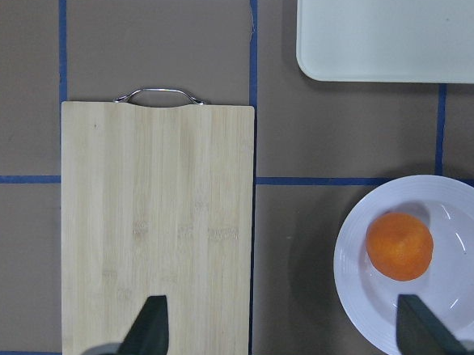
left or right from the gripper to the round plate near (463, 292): right
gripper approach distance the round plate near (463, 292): 31 cm
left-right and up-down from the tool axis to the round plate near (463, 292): 27 cm right and 14 cm down
